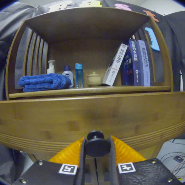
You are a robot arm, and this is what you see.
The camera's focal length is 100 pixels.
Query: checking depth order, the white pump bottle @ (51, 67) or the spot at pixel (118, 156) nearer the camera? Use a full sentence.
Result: When the white pump bottle @ (51, 67) and the spot at pixel (118, 156) are compared by distance to the camera, the closer is the spot at pixel (118, 156).
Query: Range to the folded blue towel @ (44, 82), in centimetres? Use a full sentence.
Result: From where the picture was taken, the folded blue towel @ (44, 82) is about 29.2 centimetres away.
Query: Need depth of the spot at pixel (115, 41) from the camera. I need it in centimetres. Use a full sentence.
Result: Seen from the camera, the spot at pixel (115, 41) lies at a depth of 58.5 centimetres.
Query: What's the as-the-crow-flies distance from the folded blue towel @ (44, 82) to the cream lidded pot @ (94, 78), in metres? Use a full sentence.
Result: In the real scene, the folded blue towel @ (44, 82) and the cream lidded pot @ (94, 78) are separated by 0.256 metres, point to point.
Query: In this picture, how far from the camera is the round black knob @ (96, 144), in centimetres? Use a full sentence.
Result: The round black knob @ (96, 144) appears at a camera distance of 10.6 centimetres.
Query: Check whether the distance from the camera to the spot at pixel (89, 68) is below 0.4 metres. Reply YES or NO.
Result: NO
